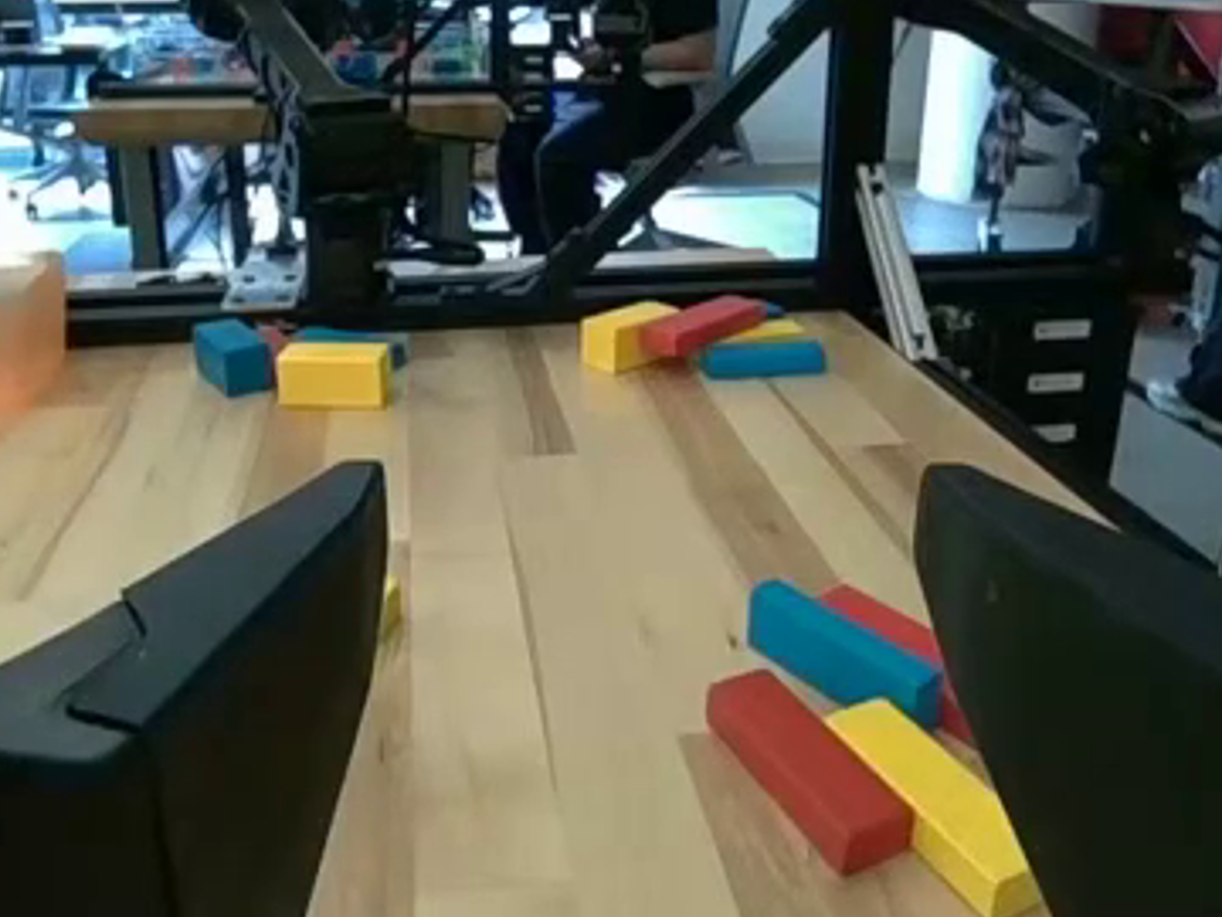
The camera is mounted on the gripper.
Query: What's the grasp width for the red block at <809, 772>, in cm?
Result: 2.6 cm
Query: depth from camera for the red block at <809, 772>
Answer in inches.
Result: 12.8 in
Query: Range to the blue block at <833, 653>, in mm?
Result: 377 mm
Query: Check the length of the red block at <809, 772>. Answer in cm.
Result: 7.5 cm
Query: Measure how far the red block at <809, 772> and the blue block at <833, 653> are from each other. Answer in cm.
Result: 6.0 cm
